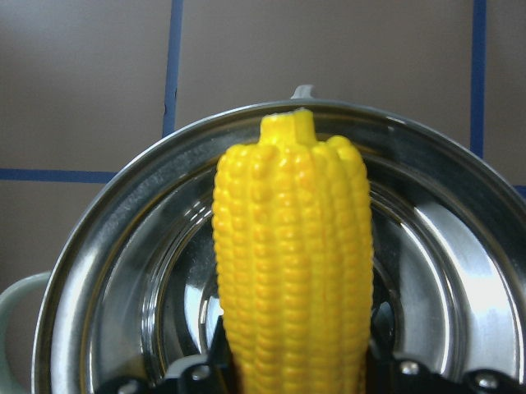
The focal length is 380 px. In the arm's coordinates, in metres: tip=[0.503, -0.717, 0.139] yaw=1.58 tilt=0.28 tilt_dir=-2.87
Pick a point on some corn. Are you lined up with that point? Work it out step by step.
Corn: pixel (291, 207)
Going straight down, the gripper lands at: (293, 335)
Gap right in the image ≈ 0.002 m
Gap up in the image ≈ 0.048 m
Image right, in the arm's axes = (cos(yaw), sin(yaw)) = (cos(1.58), sin(1.58)) = (-0.009, 1.000)
Image up, in the arm's axes = (-sin(yaw), cos(yaw)) = (-1.000, -0.009)
Move = gap right × image right + gap up × image up = 0.002 × (-0.009, 1.000) + 0.048 × (-1.000, -0.009) = (-0.048, 0.002) m
Target = tip + move = (0.503, -0.717) + (-0.048, 0.002) = (0.455, -0.715) m
Length of the move = √((-0.048)² + 0.002²) = 0.048 m
Lined up (within 0.02 m)? 0.048 ≥ 0.02, so no
